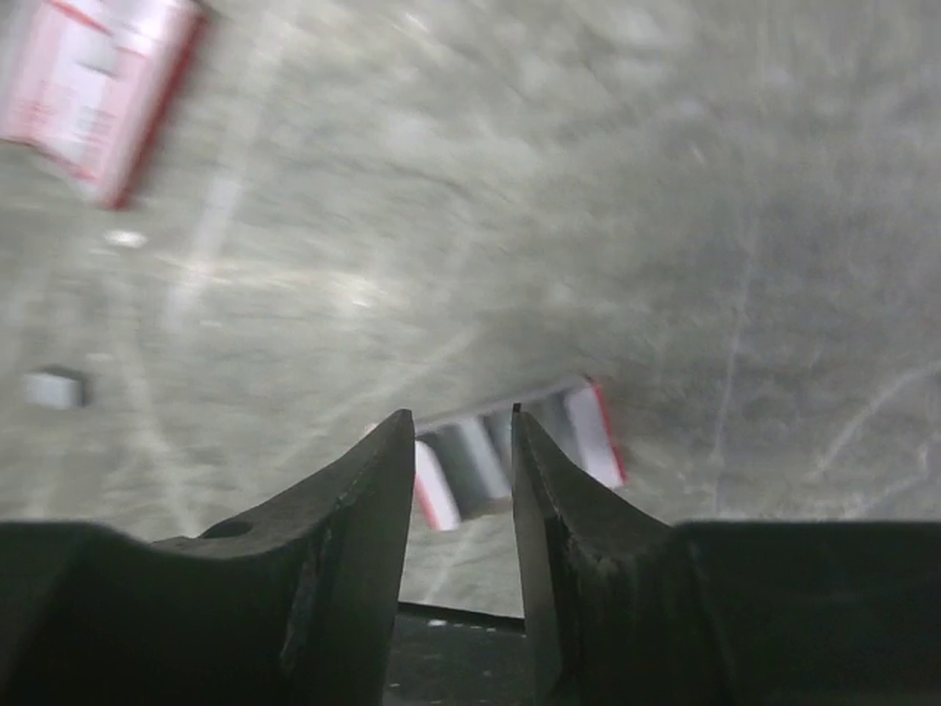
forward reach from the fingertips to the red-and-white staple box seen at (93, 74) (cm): 8.1
